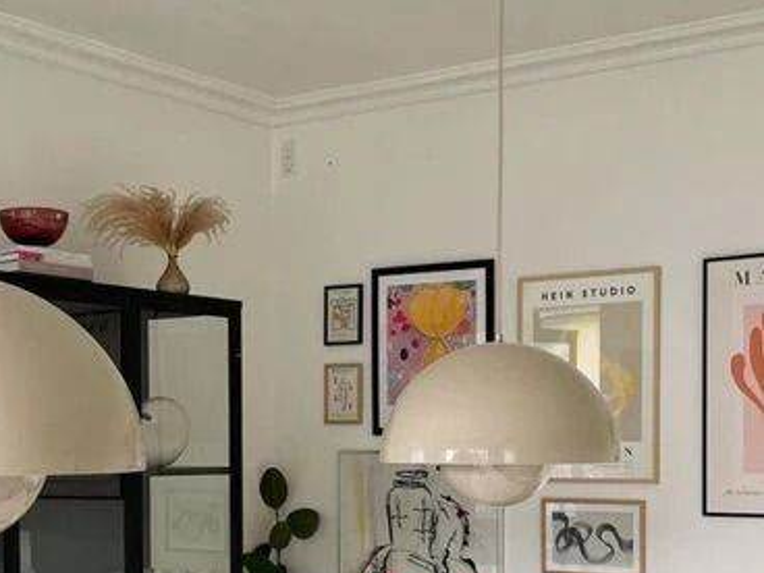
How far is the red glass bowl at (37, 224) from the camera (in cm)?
362.9
